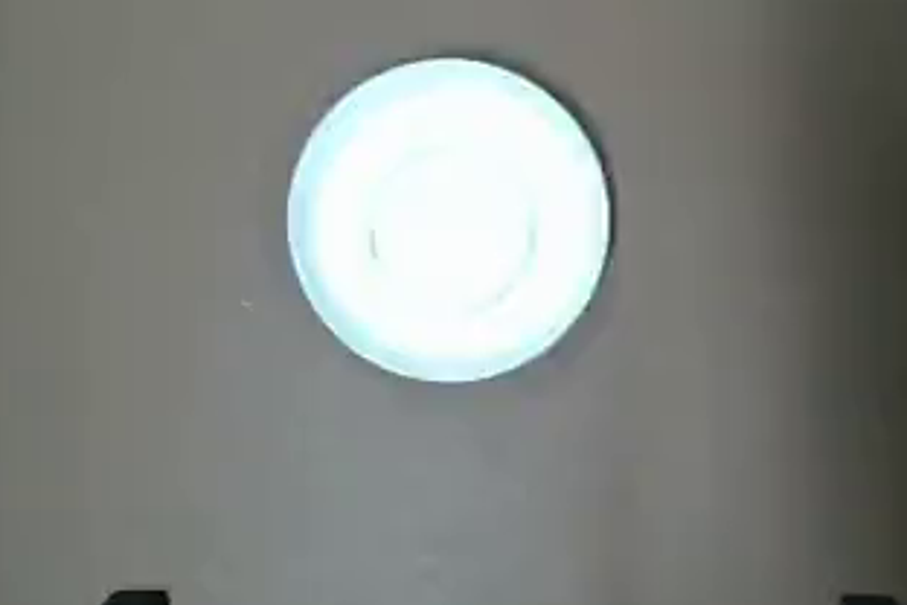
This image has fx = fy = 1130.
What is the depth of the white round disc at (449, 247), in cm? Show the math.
Real size ≈ 18.5 cm
Edges: (449, 59), (449, 379)
Size in pixels = 379 − 59 = 320 px
Depth = focal length × real size ÷ size in pixels = 1130 × 18.5 ÷ 320 = 65.3 cm
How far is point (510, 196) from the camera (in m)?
0.660
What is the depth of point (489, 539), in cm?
66.7
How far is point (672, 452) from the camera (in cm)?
66.1
